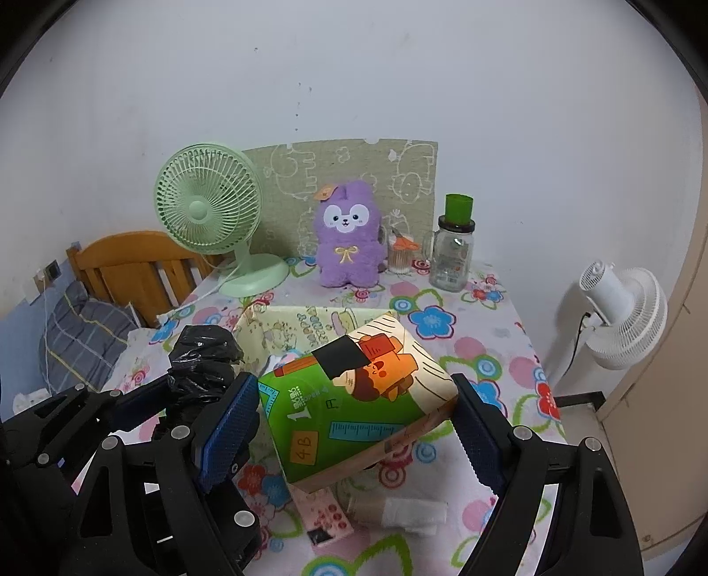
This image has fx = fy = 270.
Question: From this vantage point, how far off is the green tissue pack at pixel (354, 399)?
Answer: Estimated at 9.6 cm.

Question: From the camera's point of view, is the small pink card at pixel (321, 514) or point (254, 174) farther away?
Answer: Point (254, 174) is further.

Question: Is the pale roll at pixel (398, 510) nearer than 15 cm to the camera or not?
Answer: no

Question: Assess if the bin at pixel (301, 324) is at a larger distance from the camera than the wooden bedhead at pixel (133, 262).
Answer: no

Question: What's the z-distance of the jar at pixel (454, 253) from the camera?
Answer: About 47.8 cm from the camera.

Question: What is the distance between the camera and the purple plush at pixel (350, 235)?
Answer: Somewhere near 51.6 cm.

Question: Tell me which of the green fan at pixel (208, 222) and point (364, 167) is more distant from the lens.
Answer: Point (364, 167), by depth.

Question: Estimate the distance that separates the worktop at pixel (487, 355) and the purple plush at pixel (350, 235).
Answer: approx 32.9 cm

